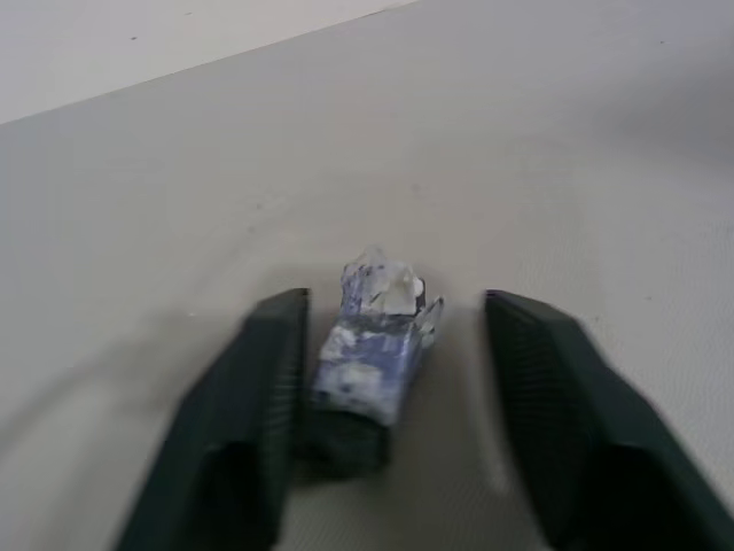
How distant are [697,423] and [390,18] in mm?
218

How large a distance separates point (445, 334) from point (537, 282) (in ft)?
0.09

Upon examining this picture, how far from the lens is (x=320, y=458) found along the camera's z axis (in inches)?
3.37

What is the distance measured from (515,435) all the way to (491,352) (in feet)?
0.06

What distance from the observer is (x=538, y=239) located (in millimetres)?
121

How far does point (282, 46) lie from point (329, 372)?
0.625ft

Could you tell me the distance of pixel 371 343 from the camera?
0.09 metres

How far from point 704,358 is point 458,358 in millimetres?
52

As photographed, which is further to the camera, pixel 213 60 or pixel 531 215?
pixel 213 60

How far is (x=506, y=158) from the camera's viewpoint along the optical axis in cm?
14.4

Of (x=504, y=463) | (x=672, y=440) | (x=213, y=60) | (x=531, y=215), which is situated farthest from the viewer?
(x=213, y=60)

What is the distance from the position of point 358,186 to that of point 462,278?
47 mm

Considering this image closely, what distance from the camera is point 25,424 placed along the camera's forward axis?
97 millimetres

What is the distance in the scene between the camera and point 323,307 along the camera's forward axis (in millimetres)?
114

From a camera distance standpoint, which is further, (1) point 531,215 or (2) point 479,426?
(1) point 531,215

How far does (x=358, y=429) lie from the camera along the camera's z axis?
0.08 m

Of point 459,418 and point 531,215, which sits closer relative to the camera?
point 459,418

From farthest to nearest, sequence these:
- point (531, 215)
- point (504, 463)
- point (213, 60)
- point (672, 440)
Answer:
point (213, 60) > point (531, 215) > point (504, 463) > point (672, 440)

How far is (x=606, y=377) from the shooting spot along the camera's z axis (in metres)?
0.07

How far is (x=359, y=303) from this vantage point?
95 mm

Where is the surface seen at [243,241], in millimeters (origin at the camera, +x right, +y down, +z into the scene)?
(-35, -10, 131)

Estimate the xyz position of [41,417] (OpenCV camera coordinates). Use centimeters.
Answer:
(-7.1, 3.1, 9.7)

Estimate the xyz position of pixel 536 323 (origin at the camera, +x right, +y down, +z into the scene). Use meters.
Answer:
(0.029, 0.008, 0.077)
